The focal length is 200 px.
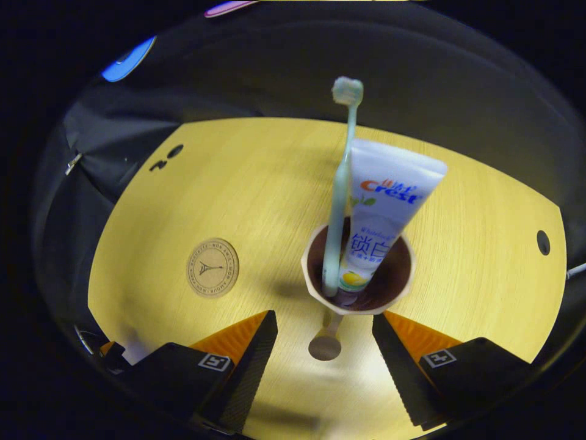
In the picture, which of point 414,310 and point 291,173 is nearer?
point 414,310

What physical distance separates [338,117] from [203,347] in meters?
0.395

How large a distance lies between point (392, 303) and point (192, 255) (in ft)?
0.887

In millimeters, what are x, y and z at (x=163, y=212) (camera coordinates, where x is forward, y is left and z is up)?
(327, 259, 17)

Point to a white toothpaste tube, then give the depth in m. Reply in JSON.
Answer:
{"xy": [388, 195], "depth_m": 0.088}

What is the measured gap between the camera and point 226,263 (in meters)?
0.247

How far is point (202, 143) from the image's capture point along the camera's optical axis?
0.402 metres

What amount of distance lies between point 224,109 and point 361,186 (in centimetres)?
44.8

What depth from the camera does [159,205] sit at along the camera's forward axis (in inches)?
13.37

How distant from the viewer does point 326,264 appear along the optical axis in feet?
0.456

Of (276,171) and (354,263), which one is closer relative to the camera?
(354,263)

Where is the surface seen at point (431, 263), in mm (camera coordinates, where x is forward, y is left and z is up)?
(186, -163, -59)

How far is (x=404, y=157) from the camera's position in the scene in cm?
7.8

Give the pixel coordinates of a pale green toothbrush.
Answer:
[342,183]

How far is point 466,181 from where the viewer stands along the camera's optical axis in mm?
217

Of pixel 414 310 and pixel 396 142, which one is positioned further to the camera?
pixel 396 142

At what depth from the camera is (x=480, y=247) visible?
0.171m

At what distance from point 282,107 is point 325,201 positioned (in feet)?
0.802

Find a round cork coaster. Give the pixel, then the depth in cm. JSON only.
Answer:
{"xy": [212, 267], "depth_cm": 24.8}

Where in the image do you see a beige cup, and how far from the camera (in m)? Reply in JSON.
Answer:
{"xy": [312, 282], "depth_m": 0.129}

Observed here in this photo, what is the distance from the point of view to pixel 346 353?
164mm
